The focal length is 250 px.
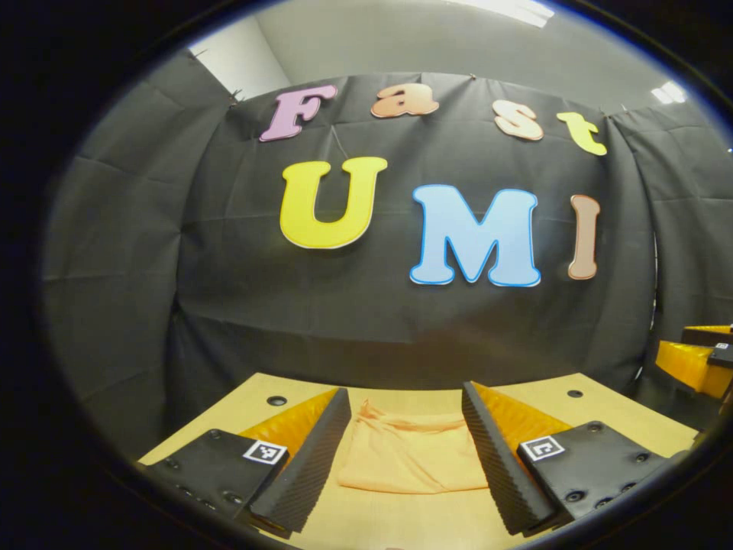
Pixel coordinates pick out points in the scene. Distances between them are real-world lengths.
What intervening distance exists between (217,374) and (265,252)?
0.590m

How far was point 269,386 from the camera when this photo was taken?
657 mm

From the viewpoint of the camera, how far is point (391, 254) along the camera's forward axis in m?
0.721

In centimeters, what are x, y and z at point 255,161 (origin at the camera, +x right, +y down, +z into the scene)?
(-46.3, -50.8, 81.2)

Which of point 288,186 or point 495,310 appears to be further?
point 288,186

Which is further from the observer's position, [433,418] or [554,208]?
[554,208]

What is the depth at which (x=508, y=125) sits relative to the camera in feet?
2.208

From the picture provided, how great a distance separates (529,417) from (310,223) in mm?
773

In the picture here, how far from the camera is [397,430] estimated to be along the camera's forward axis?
1.483 ft

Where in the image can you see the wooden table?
(603, 409)

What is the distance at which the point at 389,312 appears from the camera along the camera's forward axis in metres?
0.708

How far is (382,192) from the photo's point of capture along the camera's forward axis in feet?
2.425

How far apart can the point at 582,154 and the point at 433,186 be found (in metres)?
0.721

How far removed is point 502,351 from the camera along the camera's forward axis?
25.04 inches

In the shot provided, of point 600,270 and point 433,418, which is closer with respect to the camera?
point 433,418

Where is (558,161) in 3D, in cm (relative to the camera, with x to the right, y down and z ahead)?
(69.2, -50.2, 60.9)

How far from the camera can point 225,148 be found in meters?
0.845

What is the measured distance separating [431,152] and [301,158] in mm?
465
